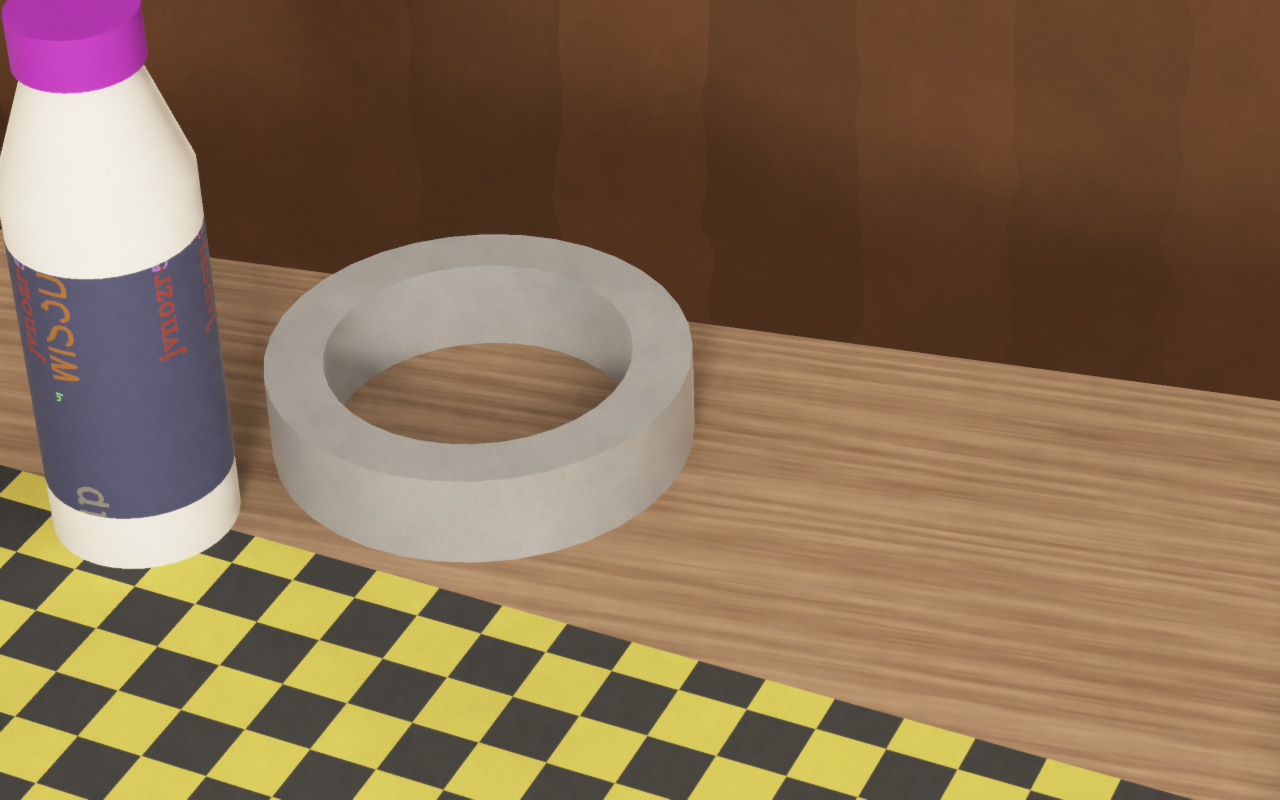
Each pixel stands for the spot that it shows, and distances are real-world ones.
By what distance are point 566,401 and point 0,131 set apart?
429 millimetres

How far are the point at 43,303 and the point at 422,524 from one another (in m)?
0.103

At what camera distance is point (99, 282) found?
719mm

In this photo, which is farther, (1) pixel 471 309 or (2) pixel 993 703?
(1) pixel 471 309

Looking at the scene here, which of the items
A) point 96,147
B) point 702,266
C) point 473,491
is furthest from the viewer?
point 702,266

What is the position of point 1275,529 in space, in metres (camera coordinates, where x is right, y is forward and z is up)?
(0.150, 0.767, -0.031)

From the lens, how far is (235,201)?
1.165 meters

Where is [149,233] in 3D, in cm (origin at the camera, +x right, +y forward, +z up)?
(-10.8, 71.7, 3.7)

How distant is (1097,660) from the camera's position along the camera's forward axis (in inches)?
28.75

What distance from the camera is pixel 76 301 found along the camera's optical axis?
0.722 m

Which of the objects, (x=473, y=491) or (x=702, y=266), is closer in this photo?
(x=473, y=491)

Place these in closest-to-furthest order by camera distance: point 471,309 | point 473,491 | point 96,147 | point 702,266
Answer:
point 96,147 → point 473,491 → point 471,309 → point 702,266

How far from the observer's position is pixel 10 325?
85.2 centimetres

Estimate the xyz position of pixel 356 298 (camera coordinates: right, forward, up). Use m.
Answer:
(-0.071, 0.814, 0.025)

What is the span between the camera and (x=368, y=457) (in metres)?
0.760

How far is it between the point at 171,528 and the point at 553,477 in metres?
0.091

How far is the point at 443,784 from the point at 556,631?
56 millimetres

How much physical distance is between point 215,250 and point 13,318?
1.077ft

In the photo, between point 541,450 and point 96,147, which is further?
point 541,450

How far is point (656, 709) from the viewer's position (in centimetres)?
72.1

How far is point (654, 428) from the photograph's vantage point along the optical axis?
77.1 cm

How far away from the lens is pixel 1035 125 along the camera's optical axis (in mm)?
1056
